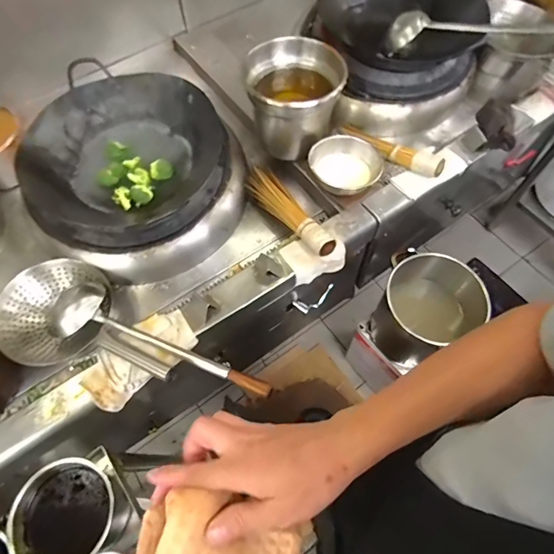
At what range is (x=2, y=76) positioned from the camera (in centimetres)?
104.1

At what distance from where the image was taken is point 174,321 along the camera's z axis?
2.626ft

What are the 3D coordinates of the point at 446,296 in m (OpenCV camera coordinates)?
(0.475, 0.054, 1.091)

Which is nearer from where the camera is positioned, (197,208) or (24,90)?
(197,208)

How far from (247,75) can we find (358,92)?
33.3cm

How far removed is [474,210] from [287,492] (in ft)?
5.683

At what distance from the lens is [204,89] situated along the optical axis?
1187 mm

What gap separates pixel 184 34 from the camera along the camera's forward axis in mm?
1223

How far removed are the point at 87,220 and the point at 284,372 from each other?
950 millimetres

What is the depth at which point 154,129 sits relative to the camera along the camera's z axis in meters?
0.947

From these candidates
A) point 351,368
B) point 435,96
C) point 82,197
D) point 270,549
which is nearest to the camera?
point 270,549

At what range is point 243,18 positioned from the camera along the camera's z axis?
1.249m

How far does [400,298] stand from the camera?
1.143m

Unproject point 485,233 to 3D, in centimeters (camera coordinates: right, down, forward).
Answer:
(91.8, -19.2, 171.3)

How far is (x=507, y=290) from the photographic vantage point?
5.291ft

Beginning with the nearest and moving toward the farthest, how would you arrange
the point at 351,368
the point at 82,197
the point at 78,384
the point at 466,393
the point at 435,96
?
1. the point at 466,393
2. the point at 78,384
3. the point at 82,197
4. the point at 435,96
5. the point at 351,368

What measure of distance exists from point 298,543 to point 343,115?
102.1 cm

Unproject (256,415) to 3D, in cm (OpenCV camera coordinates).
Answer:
(-7.2, 49.1, 138.1)

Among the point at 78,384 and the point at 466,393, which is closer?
the point at 466,393

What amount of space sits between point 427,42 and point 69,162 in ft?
3.145

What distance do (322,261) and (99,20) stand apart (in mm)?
945

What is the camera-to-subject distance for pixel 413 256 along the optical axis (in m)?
1.074

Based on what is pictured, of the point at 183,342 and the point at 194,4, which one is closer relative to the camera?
the point at 183,342
